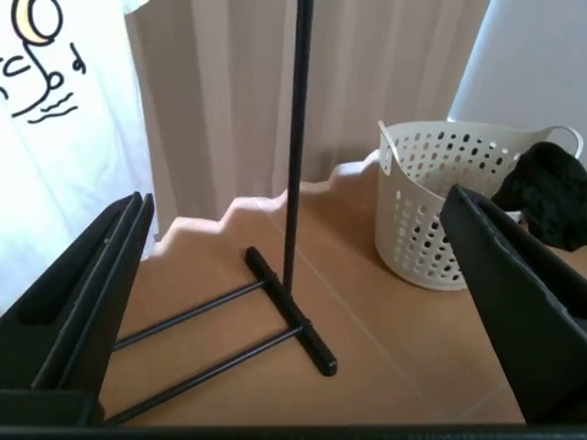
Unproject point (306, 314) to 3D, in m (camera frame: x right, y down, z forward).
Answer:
(0.032, 0.249, 1.055)

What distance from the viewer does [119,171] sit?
62.0cm

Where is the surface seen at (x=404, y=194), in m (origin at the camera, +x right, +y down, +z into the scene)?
(0.258, -0.059, 0.957)

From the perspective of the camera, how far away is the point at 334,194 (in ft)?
4.698

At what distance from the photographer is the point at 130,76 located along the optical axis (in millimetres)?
589

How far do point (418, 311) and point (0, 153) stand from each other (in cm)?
98.8

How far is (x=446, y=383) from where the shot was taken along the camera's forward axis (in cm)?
93.8

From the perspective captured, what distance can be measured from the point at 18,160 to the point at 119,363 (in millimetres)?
662

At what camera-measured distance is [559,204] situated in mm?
866

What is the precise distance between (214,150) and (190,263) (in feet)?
1.109

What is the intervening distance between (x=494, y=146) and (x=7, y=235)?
1.171m

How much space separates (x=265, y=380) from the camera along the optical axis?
35.99 inches

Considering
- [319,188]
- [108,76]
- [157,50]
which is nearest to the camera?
[108,76]

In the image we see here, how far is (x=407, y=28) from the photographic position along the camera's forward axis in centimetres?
122.4

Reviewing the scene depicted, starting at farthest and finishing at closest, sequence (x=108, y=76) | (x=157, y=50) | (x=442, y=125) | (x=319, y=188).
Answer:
(x=319, y=188) > (x=442, y=125) > (x=157, y=50) > (x=108, y=76)

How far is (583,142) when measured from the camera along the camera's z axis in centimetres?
125.8

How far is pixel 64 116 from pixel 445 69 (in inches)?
51.77

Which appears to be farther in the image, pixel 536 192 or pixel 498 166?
pixel 498 166

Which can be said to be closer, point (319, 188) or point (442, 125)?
point (442, 125)

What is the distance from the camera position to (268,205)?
1.342 meters

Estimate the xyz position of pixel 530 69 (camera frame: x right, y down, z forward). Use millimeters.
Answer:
(757, -485, 1323)

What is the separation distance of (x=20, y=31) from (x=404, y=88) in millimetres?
1205

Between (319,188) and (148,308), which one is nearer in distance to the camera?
(148,308)
